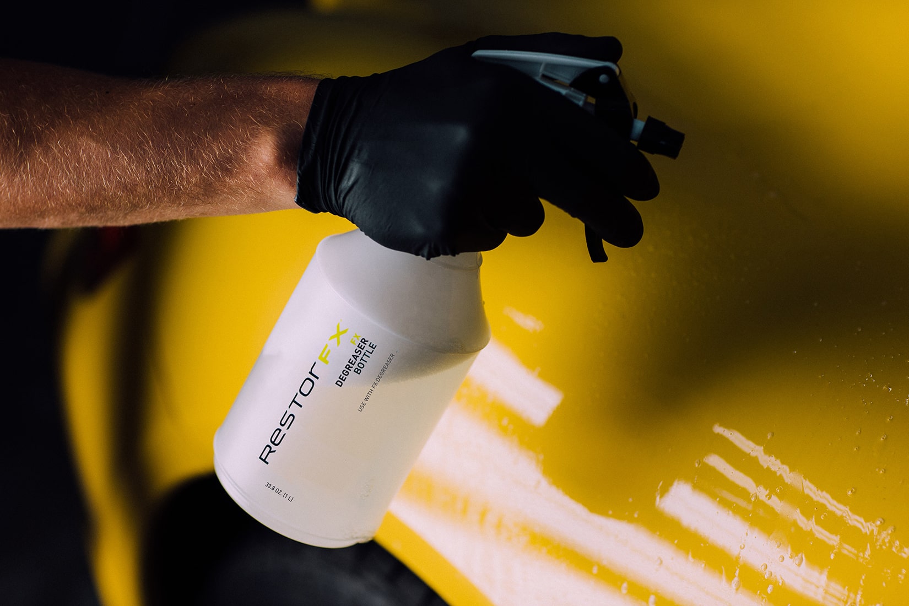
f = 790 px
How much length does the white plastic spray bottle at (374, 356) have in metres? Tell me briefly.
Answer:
It's 0.324 meters long.
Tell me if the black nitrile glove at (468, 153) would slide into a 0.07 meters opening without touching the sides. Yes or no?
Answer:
no
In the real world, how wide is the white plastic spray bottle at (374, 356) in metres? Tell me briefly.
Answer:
Probably around 0.108 meters.
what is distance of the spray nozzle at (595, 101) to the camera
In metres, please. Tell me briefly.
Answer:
Close to 0.378 meters.
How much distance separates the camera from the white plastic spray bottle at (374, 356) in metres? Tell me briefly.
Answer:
Roughly 0.430 meters.
